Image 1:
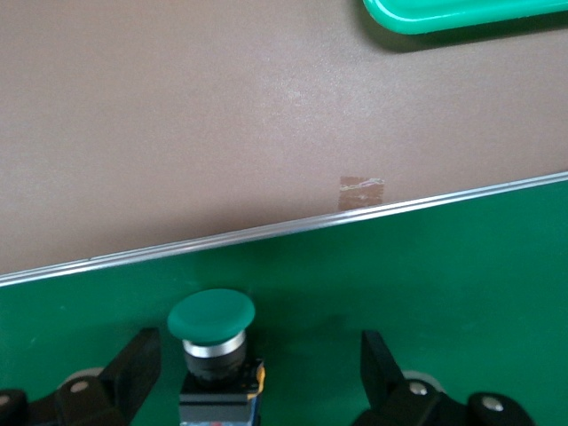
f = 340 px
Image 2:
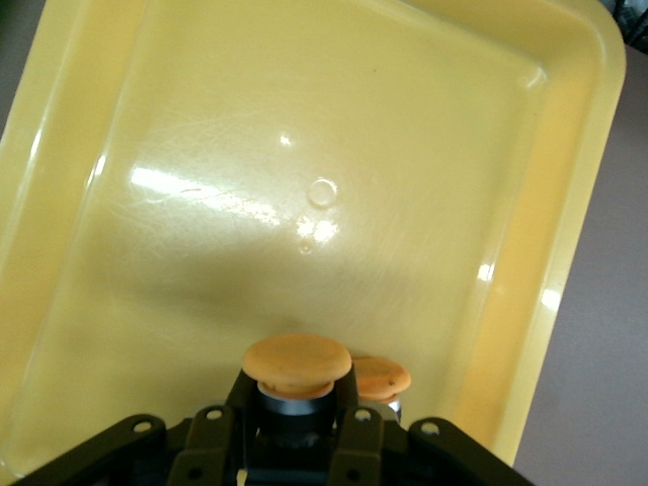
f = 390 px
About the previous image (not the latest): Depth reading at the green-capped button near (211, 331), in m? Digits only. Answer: 0.149
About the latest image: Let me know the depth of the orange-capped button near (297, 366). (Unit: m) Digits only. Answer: 0.131
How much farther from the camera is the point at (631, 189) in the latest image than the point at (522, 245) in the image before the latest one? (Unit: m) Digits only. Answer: 0.082
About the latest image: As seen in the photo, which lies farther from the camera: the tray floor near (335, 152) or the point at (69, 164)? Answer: tray floor near (335, 152)
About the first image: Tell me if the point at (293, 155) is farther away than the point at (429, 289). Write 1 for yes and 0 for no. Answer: 1
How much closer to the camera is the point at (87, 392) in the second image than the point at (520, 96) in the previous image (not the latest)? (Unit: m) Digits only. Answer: 0.036
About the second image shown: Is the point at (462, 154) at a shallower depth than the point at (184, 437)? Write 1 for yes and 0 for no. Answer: 0
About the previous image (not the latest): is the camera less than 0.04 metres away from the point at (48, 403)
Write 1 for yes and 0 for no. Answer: 0
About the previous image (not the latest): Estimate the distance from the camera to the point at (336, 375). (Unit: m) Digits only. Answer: 0.176
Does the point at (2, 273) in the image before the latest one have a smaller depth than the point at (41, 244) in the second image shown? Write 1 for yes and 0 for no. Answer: 0
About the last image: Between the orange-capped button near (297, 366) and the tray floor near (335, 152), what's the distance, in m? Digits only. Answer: 0.117
